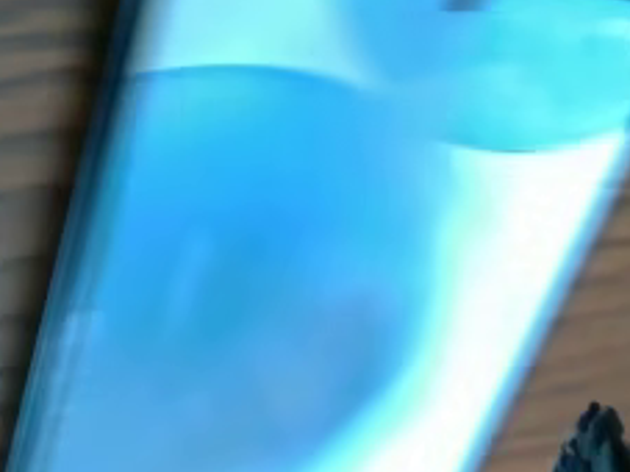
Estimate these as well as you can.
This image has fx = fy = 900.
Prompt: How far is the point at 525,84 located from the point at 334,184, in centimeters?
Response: 2.7 cm

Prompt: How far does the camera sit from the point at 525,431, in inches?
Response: 6.8 in

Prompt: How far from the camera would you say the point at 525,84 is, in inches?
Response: 4.5 in

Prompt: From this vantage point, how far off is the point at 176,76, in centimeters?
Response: 8.9 cm

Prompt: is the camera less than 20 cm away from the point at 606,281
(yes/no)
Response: yes

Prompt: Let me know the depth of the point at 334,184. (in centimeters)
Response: 10.7 cm

